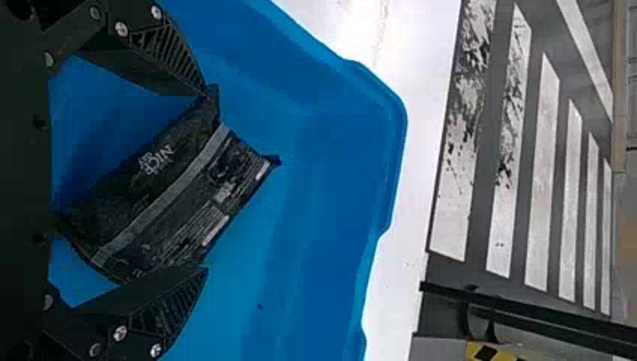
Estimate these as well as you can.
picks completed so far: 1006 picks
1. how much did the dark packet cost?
i can't tell its price from a photo.
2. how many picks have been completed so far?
1006 picks
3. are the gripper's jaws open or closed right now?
open, wide apart
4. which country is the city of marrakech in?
morocco
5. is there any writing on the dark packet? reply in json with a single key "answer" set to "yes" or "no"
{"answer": "yes"}
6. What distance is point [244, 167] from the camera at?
0.23 m
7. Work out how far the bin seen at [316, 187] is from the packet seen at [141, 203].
0.16 m
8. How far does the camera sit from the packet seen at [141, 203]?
0.19 m
